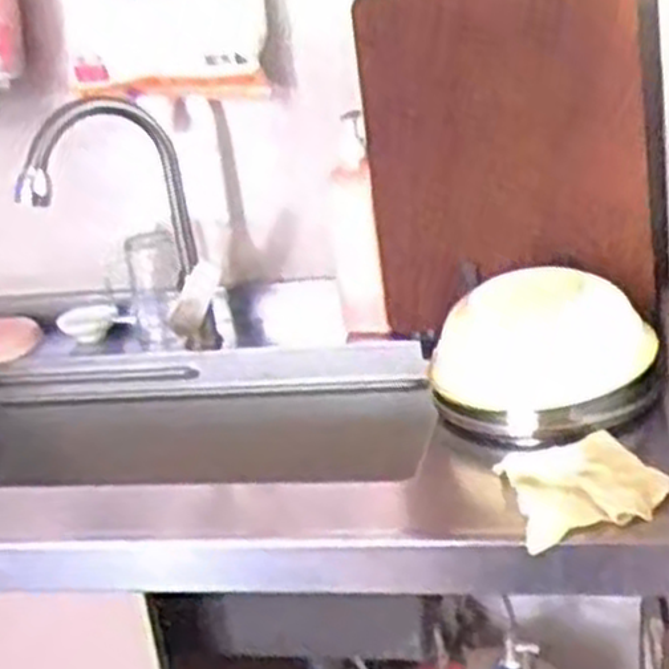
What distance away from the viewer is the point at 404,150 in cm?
120.6

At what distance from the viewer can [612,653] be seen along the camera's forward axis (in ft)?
4.940

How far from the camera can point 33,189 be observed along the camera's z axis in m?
1.313

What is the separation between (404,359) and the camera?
1488 mm

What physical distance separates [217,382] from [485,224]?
48.3 cm

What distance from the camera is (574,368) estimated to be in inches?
42.65

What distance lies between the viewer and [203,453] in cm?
160.2

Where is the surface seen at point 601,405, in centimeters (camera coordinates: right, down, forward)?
(27.0, 7.2, 107.2)

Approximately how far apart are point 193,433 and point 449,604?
0.446 m

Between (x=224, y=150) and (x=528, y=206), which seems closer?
(x=528, y=206)

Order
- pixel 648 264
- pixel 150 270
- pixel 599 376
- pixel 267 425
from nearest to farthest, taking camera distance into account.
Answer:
pixel 599 376 < pixel 648 264 < pixel 150 270 < pixel 267 425

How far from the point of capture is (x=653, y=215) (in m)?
1.190

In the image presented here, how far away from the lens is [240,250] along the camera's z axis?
5.083 ft

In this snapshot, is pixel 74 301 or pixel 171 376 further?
pixel 74 301

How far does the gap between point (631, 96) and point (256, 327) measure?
24.58 inches

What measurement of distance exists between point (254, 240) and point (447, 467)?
1.712 ft

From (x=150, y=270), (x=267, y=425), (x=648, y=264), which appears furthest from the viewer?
(x=267, y=425)

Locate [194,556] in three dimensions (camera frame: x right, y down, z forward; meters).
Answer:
(-0.158, 0.252, 1.235)

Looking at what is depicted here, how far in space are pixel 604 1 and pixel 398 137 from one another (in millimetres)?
268

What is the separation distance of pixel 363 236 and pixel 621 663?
27.64 inches

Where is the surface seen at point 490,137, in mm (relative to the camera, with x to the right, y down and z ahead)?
(175, -222, 1184)

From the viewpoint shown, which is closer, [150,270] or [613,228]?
[613,228]

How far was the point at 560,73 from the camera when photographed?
1.141m
